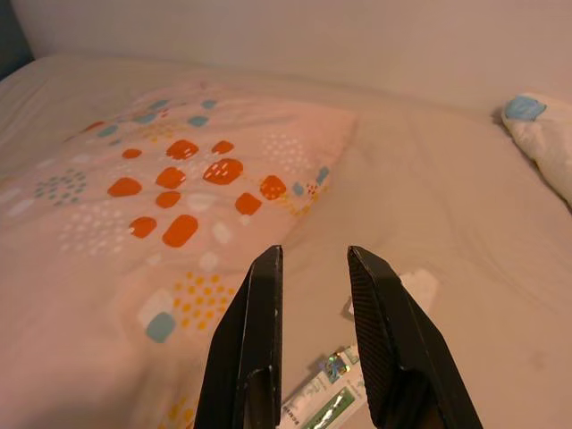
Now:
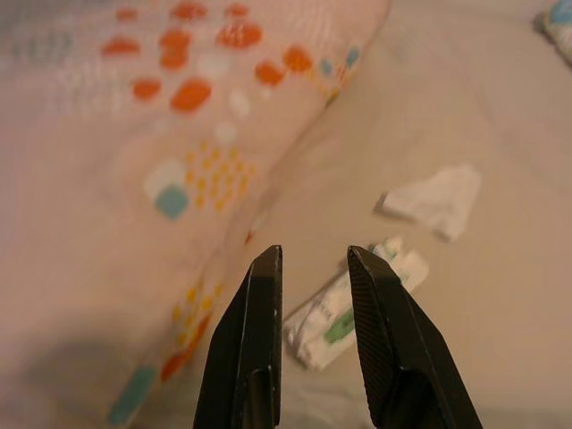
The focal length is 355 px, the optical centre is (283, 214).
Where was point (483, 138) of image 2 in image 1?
[443, 236]
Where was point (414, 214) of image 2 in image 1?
hidden
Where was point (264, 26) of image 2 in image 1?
[245, 161]
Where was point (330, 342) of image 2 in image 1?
out of view
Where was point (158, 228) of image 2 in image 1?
[148, 352]
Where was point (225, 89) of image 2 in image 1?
[209, 222]
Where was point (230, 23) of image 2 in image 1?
[216, 161]
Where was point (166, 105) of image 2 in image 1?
[160, 241]
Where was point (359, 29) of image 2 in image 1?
[328, 151]
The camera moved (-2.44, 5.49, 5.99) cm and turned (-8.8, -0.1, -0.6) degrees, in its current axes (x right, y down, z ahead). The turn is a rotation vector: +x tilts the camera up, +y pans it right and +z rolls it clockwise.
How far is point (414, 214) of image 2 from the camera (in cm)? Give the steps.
Same point in image 1: hidden, so can't triangulate
Depth by eye ≈ 35.4 cm
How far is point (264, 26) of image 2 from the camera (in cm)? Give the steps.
Same point in image 1: (245, 161)
Lens distortion: small
Without the rotation = (245, 161) rotated by (8.8, 0.1, 0.6) degrees = (245, 103)
Disparity in y = 103 - 26 = 77 px
Pixels from centre = 103 - 214 = -111 px
Depth = (focal length · move down - pixels from centre · move ahead) / disparity = (355 · 5.49 - (-111) · 5.99) / 77 = (1948.95 - (-664.89)) / 77 = 2613.84 / 77 = 33.9 cm
